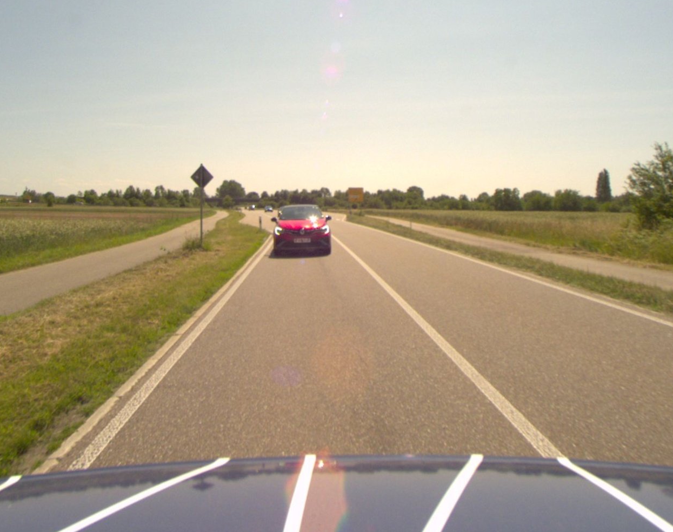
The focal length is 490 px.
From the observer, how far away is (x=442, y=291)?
9.30 meters

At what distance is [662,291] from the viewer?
12.3 m

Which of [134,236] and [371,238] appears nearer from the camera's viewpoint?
[371,238]

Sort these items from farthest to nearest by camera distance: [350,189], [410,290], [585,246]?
[350,189] > [585,246] > [410,290]

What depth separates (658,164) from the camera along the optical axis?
24.6 metres

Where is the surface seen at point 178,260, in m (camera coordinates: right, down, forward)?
(-4.92, -0.19, 14.92)

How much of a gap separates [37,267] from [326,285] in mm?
8802

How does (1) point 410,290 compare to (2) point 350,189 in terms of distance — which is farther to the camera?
(2) point 350,189

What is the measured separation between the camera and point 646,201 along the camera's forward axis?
25397mm

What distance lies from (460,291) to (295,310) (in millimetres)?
3221

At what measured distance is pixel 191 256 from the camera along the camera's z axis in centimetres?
1543

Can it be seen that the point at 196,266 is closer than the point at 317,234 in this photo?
Yes

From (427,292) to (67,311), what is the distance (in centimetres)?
619

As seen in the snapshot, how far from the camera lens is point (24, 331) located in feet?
21.9

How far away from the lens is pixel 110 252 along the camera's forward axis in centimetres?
1820

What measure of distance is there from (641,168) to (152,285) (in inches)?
968

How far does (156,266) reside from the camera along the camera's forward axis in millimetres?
13769

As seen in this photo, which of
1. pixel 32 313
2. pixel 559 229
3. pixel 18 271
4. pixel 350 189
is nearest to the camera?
pixel 32 313

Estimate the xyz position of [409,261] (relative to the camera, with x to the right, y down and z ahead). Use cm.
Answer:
(201, -18, 1415)

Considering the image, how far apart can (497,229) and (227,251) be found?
20.3 m

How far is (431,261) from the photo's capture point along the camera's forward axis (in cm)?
1388

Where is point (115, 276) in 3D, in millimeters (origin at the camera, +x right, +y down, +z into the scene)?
(-5738, 232, 12506)

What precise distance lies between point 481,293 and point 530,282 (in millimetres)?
1815
